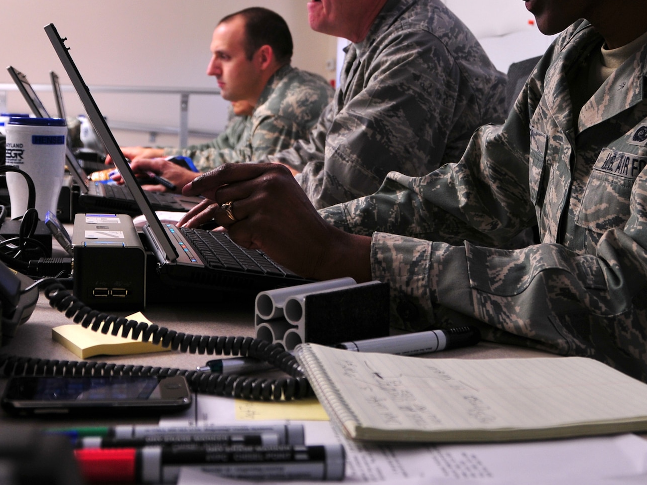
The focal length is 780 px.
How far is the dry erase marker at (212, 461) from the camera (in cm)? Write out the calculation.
Edges: (77, 464), (345, 462)
Physical size across the line of sight ~ 12.7 cm
Size in the image = sqrt((345 - 77)**2 + (464 - 462)**2) = 268 px
Depth = focal length * physical size / size in the image = 780 * 12.7 / 268 = 37.0 cm
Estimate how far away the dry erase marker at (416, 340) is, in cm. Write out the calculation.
Edges: (342, 348), (479, 331)
Physical size across the line of sight ~ 11.2 cm
Size in the image = sqrt((479 - 342)**2 + (348 - 331)**2) = 138 px
Depth = focal length * physical size / size in the image = 780 * 11.2 / 138 = 63.3 cm
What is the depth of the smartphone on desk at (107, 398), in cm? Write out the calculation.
Edges: (2, 396), (191, 396)
Physical size across the line of sight ~ 11.2 cm
Size in the image = 191 - 2 = 189 px
Depth = focal length * physical size / size in the image = 780 * 11.2 / 189 = 46.2 cm
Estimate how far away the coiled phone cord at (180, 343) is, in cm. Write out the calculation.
Edges: (4, 360), (311, 389)
Physical size across the line of sight ~ 20.7 cm
Size in the image = sqrt((311 - 4)**2 + (389 - 360)**2) = 308 px
Depth = focal length * physical size / size in the image = 780 * 20.7 / 308 = 52.4 cm
